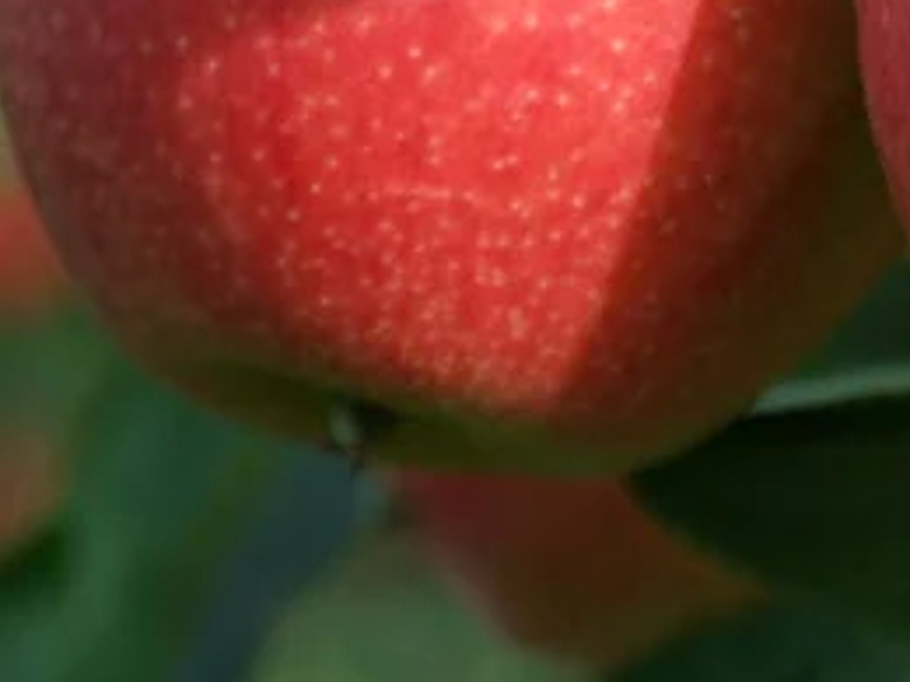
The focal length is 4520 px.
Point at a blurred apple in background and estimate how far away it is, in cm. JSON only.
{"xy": [568, 564], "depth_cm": 47.9}
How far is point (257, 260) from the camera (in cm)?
34.9
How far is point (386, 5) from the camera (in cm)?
34.3
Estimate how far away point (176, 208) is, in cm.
35.0
